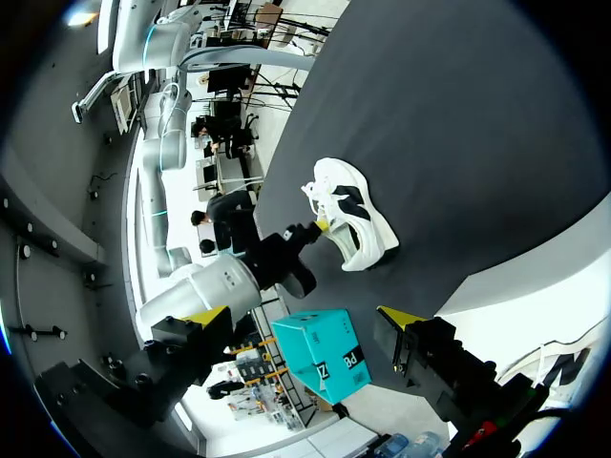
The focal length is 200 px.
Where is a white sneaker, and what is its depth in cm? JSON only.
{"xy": [359, 231], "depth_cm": 37.0}
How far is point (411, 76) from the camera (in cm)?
24.3
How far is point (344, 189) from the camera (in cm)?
41.4
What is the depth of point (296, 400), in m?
2.791
